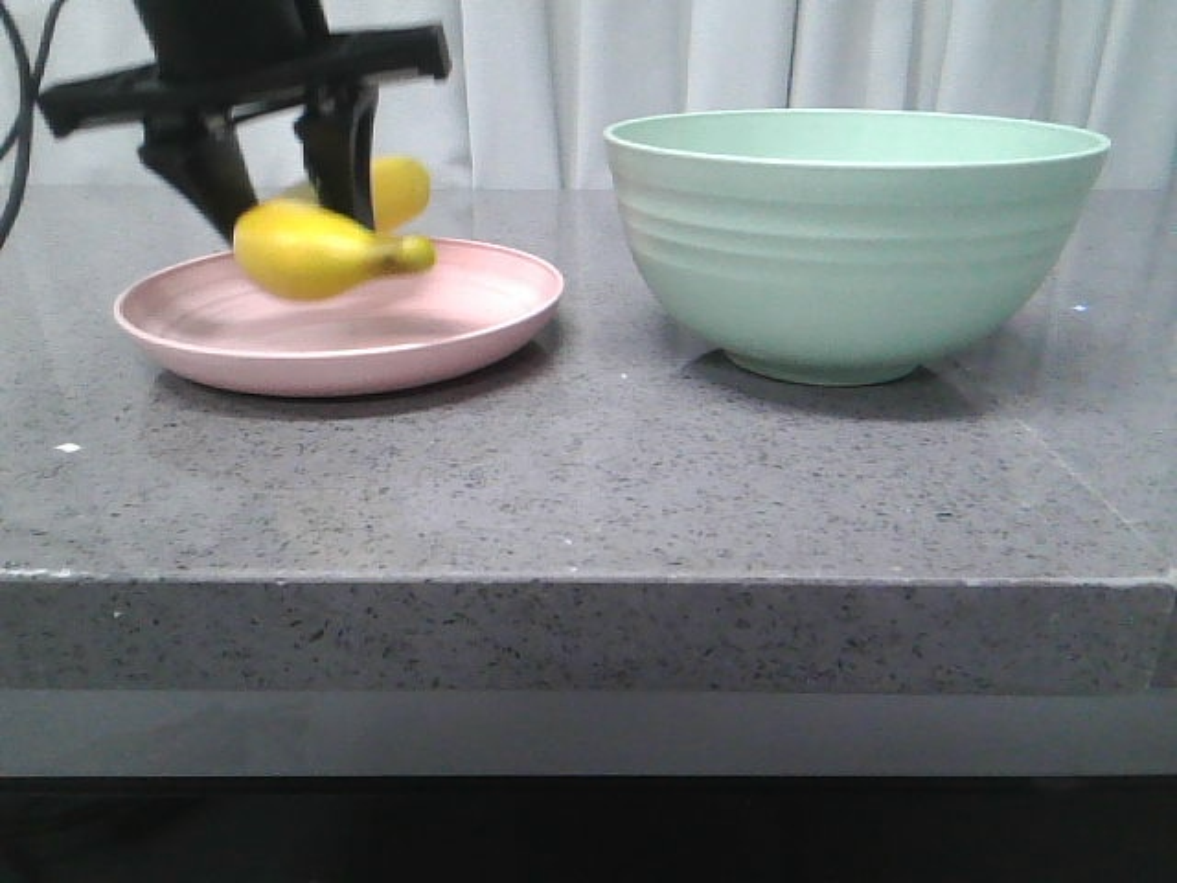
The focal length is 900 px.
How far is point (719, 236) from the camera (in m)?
0.320
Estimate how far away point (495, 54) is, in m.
0.781
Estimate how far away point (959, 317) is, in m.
0.326
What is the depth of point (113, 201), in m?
0.841
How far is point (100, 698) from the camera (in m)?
0.289
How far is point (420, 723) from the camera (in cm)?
29.4
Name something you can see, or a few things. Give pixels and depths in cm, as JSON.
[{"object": "green bowl", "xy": [800, 247], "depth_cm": 30.7}]
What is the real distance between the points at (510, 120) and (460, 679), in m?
0.649
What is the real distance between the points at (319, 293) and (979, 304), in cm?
23.9
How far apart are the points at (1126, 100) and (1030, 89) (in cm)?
8.1
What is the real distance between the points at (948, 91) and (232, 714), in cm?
77.3
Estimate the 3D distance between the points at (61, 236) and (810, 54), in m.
0.708
